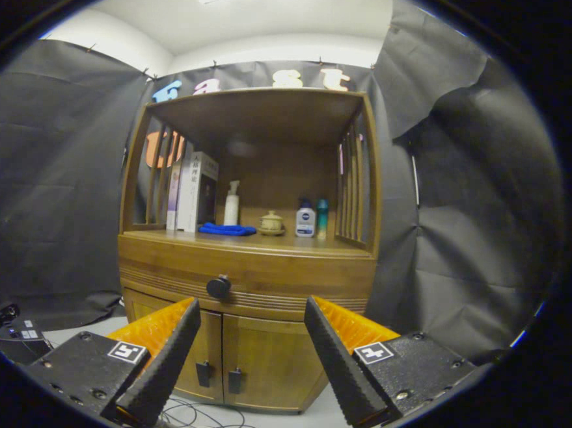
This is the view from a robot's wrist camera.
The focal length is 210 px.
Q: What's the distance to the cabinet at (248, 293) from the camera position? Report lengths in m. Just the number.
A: 0.339
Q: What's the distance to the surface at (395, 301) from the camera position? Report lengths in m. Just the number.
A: 0.817
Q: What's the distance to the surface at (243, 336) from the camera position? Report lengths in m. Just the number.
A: 0.333
